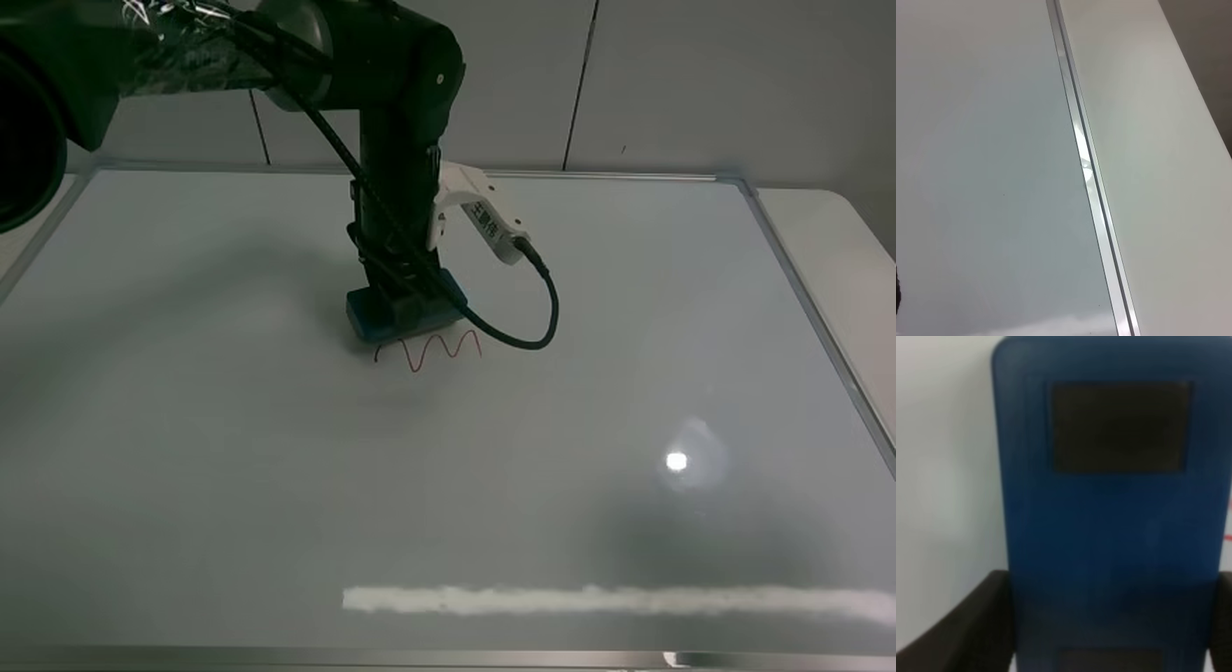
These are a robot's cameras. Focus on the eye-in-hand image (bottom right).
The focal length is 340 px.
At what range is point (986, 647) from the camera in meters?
0.08

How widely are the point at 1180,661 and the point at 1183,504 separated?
4.6cm

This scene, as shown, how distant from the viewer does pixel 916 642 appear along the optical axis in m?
0.07

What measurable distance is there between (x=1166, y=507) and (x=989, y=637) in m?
0.05

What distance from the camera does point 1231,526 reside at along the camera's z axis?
0.526 ft

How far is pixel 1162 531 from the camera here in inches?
3.48

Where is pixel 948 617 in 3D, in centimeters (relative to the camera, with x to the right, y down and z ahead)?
(-2.5, 2.5, 7.8)

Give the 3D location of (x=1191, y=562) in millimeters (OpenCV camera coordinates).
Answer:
(33, 15, 90)

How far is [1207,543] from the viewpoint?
0.09 meters

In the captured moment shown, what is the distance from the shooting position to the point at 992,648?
87 millimetres

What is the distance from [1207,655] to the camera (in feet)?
0.33

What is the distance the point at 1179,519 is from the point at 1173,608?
0.081 ft

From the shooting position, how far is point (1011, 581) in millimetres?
96

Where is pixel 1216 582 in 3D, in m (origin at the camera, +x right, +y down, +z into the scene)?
(0.040, 0.020, 0.091)

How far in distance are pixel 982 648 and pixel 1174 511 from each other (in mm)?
56

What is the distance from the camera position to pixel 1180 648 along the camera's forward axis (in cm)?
9.8
